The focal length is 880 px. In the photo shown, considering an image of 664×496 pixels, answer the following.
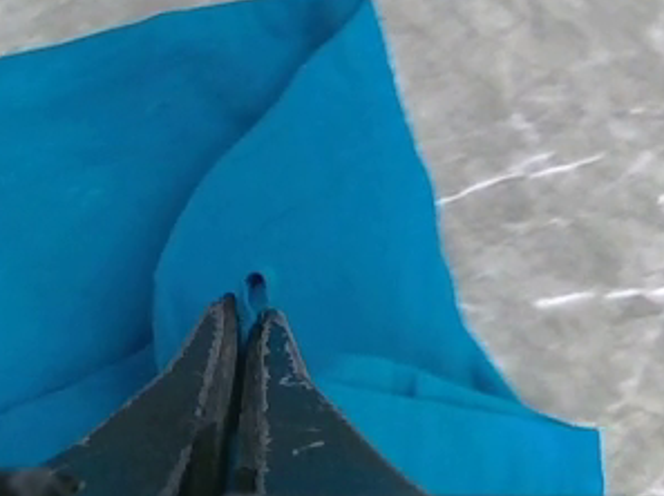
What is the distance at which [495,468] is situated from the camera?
27.4 cm

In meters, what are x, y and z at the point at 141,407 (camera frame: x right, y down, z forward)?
(-0.021, 0.018, 0.098)

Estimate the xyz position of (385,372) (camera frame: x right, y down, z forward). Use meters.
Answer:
(0.015, 0.036, 0.258)

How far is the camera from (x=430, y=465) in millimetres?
263

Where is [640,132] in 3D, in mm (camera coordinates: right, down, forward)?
(108, -41, 311)

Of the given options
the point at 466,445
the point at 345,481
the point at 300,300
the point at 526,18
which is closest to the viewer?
the point at 345,481

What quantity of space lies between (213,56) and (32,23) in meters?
0.049

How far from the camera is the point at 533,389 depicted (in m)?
0.291

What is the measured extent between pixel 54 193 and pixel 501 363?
150 millimetres

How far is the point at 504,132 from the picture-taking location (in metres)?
0.286

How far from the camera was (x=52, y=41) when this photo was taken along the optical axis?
0.735 feet

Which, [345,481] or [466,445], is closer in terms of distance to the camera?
[345,481]

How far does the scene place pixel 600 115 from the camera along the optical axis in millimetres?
303

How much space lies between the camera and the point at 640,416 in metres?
0.311

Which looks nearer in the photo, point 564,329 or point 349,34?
point 349,34

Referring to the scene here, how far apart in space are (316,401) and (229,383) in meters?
0.015

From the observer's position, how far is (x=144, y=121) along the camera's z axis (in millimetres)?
232

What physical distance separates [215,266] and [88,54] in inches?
2.58

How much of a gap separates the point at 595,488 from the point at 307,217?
0.136 meters

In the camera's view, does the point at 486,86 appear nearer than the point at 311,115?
No

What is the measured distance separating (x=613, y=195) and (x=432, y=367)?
0.310ft

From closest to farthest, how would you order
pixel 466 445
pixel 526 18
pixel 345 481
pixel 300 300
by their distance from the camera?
pixel 345 481
pixel 300 300
pixel 466 445
pixel 526 18

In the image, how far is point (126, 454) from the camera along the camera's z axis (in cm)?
8.4
